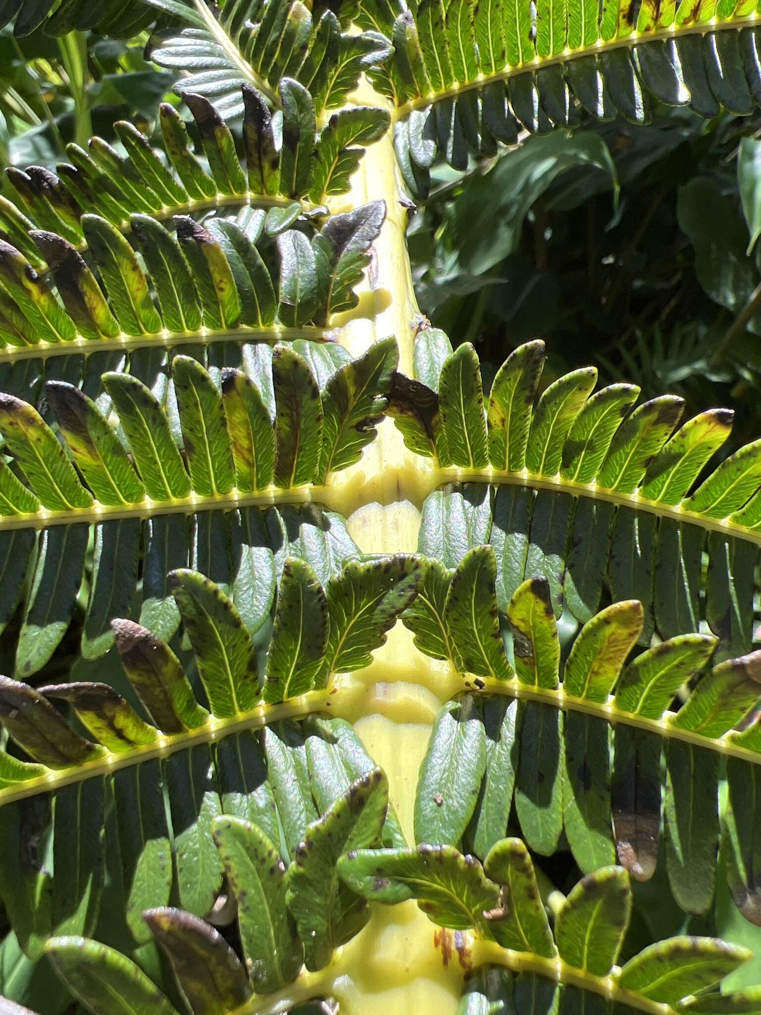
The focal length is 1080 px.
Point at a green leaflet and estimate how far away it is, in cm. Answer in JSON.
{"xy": [321, 868], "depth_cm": 23.9}
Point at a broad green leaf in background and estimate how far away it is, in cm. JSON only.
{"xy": [516, 195], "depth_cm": 49.8}
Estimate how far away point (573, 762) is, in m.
0.269
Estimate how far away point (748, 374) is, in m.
0.504
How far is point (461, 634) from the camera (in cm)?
27.3
